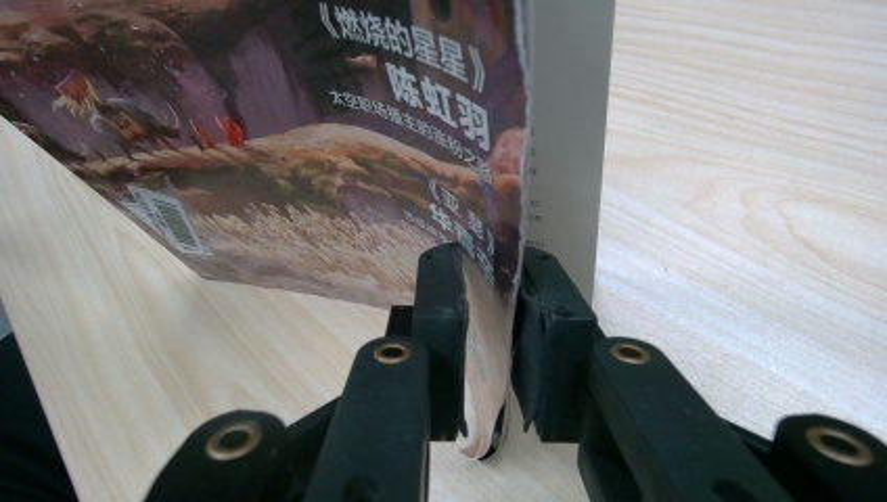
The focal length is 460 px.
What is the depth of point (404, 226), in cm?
12.1
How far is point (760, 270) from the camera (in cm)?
16.5
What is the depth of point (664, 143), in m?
0.211
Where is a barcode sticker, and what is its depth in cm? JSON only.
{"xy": [155, 208], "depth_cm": 17.3}
